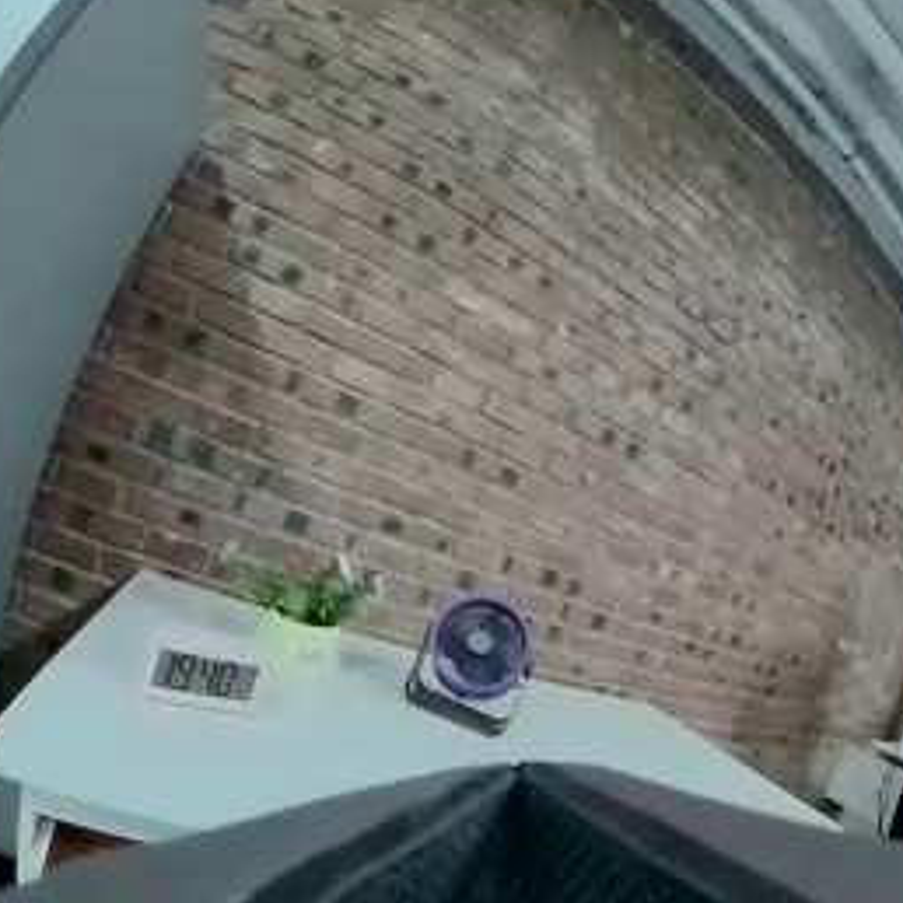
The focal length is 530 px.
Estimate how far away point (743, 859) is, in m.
0.061
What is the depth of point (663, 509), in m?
1.272
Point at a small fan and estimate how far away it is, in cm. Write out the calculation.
Position in the image: (474, 666)
Opposite edges: (429, 637), (523, 684)
Size in the image = sqrt((523 - 429)^2 + (684 - 637)^2) = 105 px
Real size ≈ 14.9 cm
Distance = focal length * real size / size in the image = 530 * 14.9 / 105 = 75.2 cm
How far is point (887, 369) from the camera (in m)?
1.695
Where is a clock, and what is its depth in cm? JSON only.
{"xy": [194, 666], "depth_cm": 47.5}
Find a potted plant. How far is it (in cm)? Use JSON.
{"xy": [309, 603], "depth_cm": 69.3}
